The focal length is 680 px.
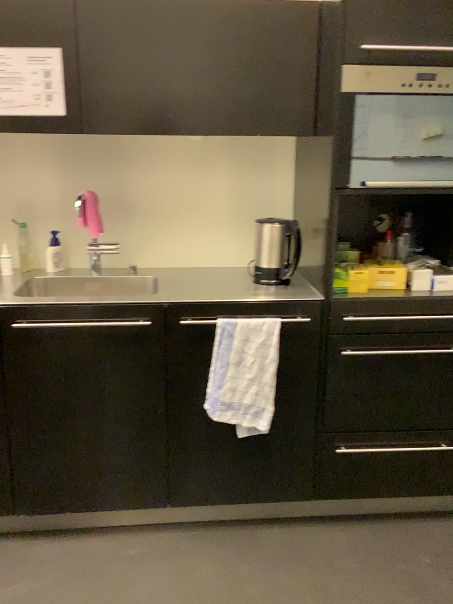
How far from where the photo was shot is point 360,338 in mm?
2411

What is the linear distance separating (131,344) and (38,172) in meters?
0.90

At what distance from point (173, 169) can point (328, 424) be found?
1.21 meters

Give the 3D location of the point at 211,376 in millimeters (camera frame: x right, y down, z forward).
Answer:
(-54, 259, 2345)

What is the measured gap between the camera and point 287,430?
2465 mm

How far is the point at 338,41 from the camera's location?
2149mm

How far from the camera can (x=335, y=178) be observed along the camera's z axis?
2263mm

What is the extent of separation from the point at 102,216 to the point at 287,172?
792 millimetres

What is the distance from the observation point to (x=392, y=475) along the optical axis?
2571 mm

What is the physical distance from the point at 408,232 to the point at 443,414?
2.50 ft

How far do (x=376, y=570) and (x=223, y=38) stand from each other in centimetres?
190

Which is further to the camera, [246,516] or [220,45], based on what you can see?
[246,516]

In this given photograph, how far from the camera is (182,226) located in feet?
9.37

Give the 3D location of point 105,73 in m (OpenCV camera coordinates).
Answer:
(-0.41, -0.78, 2.35)

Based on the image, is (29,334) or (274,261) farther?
(274,261)

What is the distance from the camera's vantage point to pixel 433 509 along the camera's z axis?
8.65 ft

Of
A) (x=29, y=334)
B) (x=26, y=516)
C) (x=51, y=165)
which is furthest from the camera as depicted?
(x=51, y=165)

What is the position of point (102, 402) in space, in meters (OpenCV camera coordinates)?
(-0.43, 0.35, 2.36)

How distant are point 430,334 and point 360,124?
79 centimetres

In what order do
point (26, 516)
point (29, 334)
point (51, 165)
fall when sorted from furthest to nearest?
point (51, 165)
point (26, 516)
point (29, 334)

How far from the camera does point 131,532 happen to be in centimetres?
250

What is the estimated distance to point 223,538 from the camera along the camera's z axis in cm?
248

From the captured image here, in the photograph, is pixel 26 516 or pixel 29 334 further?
pixel 26 516
